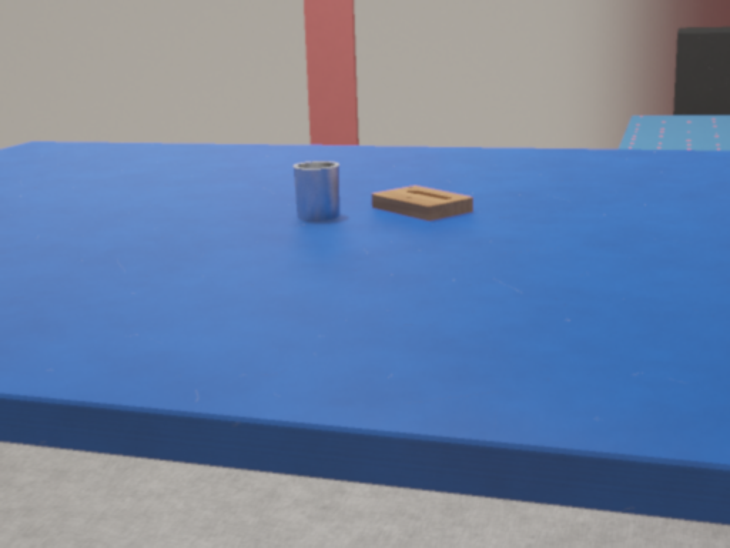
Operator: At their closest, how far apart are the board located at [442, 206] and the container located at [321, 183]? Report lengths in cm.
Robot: 3.8
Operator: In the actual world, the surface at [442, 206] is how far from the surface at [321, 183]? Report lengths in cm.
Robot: 11.4
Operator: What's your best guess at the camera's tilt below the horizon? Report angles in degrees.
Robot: 16
